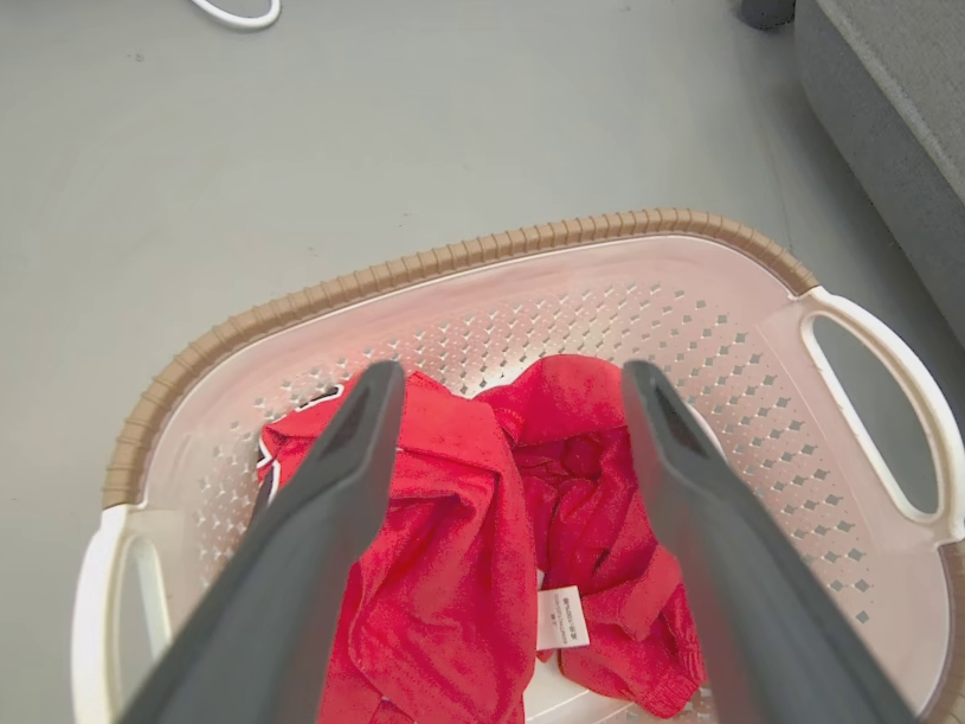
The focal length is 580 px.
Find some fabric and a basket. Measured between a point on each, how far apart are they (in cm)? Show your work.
Fabric: at (557, 407), depth: about 28.9 cm
Basket: at (656, 286), depth: about 29.0 cm
Gap across the image: about 7.8 cm
Depth gap = 29.0 - 28.9 = 0.1 cm
Distance = sqrt(gap across the image^2 + depth gap^2) = sqrt(7.8^2 + 0.1^2) = 7.8 cm
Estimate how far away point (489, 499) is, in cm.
23.7
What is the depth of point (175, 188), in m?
0.40
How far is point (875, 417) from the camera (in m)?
0.41
